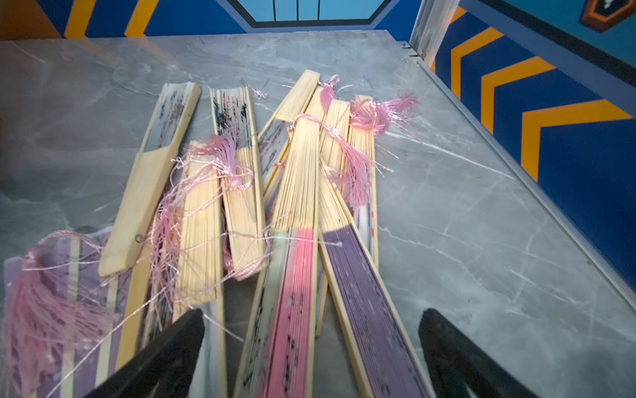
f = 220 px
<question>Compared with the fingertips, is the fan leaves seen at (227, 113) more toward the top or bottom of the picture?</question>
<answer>top</answer>
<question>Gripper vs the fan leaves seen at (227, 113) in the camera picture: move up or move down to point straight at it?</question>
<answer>up</answer>
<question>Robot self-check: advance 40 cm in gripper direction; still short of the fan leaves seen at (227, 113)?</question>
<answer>no</answer>
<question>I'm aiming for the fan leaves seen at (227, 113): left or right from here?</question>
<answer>left</answer>
